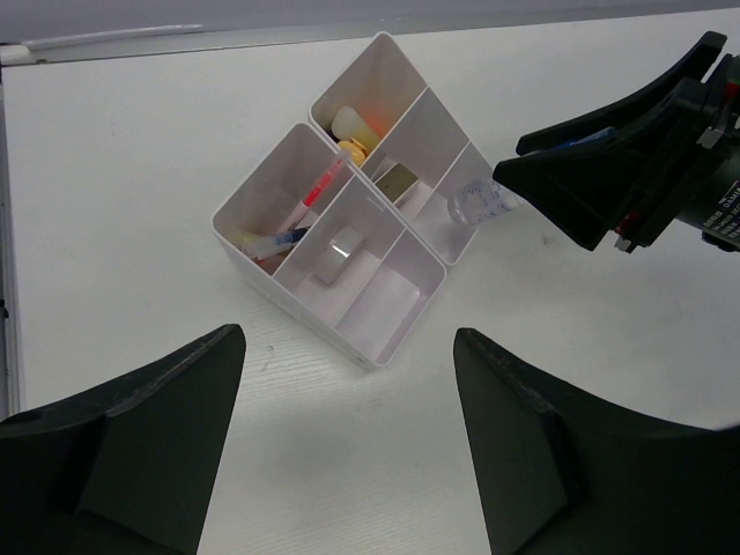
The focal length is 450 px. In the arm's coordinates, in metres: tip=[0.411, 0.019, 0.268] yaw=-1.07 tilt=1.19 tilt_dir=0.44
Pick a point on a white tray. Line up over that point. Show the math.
White tray: at (368, 311)
Spot straight below the gripper: (314, 390)
Gap right in the image ≈ 0.045 m
Gap up in the image ≈ 0.070 m
Image right, in the arm's axes = (cos(yaw), sin(yaw)) = (cos(-1.07), sin(-1.07)) = (0.480, -0.877)
Image up, in the arm's axes = (-sin(yaw), cos(yaw)) = (0.877, 0.480)
Move = gap right * image right + gap up * image up = 0.045 * (0.480, -0.877) + 0.070 * (0.877, 0.480) = (0.083, -0.006) m
Target = tip + move = (0.411, 0.019) + (0.083, -0.006) = (0.494, 0.013) m
Length of the move = sqrt(0.083^2 + (-0.006)^2) = 0.083 m
Lined up before moving (within 0.02 m)? 0.083 >= 0.02, so no
